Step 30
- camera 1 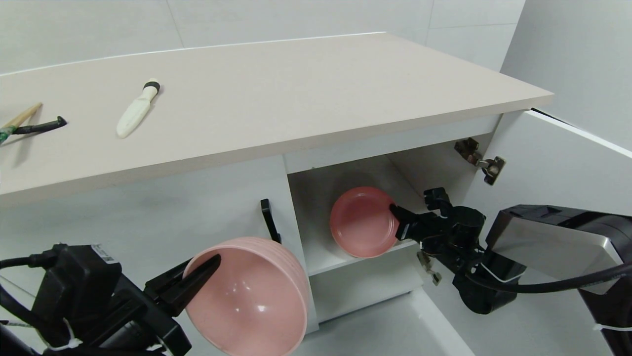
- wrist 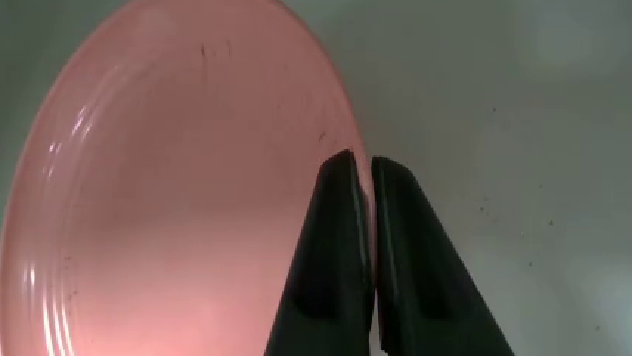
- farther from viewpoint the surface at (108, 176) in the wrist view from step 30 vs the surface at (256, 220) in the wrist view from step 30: The surface at (108, 176) in the wrist view from step 30.
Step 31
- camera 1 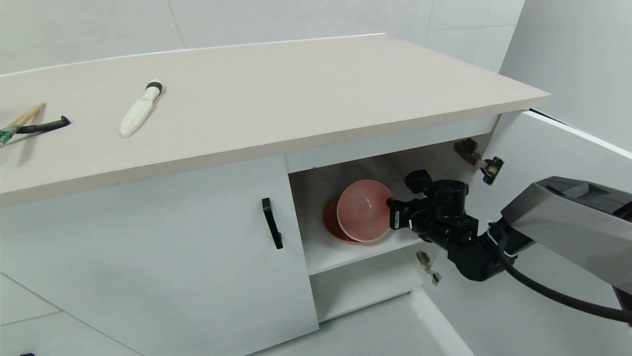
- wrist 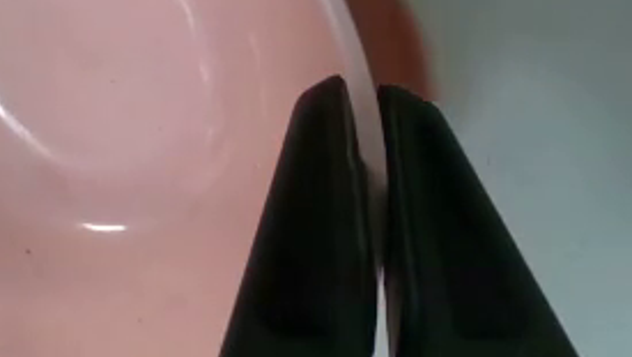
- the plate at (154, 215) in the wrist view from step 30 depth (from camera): 177 millimeters.
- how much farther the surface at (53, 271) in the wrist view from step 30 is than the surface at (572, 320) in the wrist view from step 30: 34 millimeters.
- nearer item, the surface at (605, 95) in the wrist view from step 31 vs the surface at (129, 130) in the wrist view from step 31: The surface at (129, 130) in the wrist view from step 31.
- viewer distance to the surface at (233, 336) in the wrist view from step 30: 154 millimeters.
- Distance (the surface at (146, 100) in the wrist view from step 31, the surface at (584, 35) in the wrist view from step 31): 127 millimeters.
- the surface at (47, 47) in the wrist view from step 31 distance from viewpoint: 172 millimeters.
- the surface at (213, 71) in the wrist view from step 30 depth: 160 millimeters.
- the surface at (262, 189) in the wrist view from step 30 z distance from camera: 155 millimeters.
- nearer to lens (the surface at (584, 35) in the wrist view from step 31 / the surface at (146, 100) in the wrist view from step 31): The surface at (146, 100) in the wrist view from step 31.
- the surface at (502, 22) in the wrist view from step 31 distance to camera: 222 millimeters.
